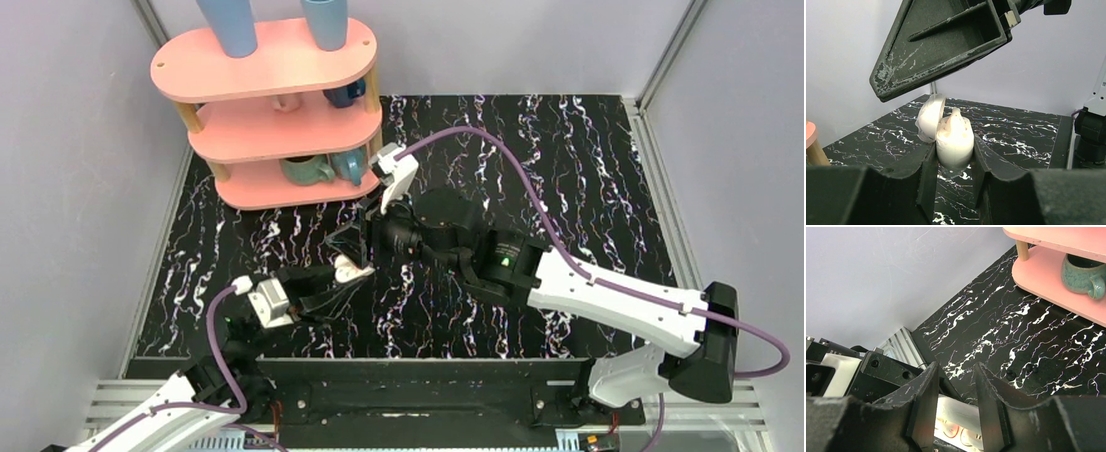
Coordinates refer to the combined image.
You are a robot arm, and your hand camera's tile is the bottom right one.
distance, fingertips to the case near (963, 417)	4.5 cm
